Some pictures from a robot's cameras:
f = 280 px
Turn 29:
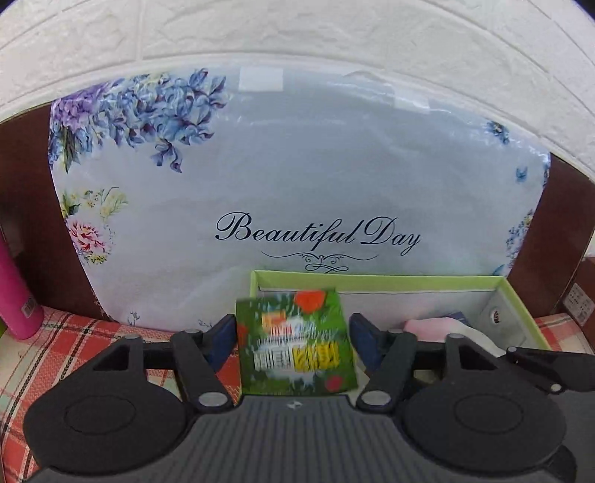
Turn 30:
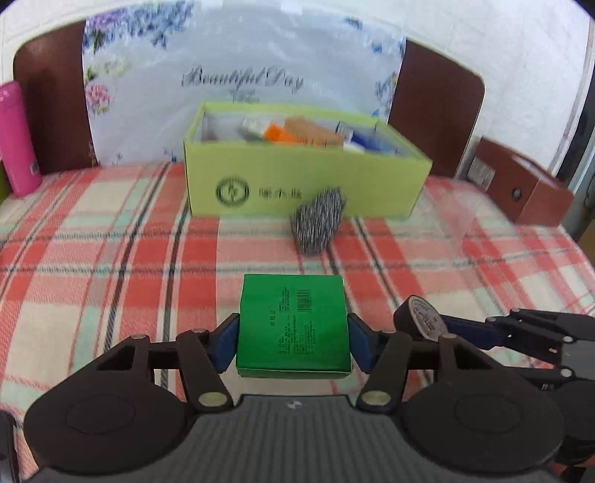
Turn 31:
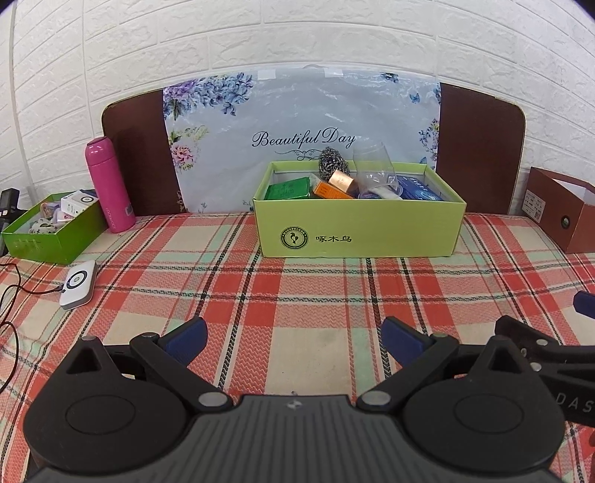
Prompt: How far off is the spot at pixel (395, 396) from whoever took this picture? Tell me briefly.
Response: About 2.4 inches.

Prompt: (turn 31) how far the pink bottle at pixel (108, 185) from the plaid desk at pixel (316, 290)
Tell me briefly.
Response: About 16.9 inches, straight-line.

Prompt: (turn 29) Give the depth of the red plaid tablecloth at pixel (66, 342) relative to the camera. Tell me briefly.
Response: About 9.0 inches.

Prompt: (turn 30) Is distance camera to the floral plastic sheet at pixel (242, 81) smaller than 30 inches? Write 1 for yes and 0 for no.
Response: 1

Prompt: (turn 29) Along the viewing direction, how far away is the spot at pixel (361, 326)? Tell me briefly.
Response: 5.0 inches, roughly.

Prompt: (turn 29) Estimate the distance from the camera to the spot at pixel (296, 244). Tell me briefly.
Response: Somewhere near 8.8 inches.

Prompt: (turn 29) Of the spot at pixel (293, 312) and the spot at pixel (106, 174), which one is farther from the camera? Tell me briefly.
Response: Looks like the spot at pixel (106, 174).

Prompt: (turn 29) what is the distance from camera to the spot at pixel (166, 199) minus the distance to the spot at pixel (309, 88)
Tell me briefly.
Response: 1.4 inches farther.

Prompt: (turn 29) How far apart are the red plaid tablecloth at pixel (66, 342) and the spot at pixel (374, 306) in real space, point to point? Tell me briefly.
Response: 13.8 inches or so.

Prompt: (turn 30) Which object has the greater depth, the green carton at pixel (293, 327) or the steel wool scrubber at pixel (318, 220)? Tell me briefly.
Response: It's the steel wool scrubber.

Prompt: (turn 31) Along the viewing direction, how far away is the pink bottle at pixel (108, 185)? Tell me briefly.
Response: Looks like 17.0 inches.

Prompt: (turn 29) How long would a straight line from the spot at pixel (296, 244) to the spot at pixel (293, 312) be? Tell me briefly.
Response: Roughly 3.6 inches.

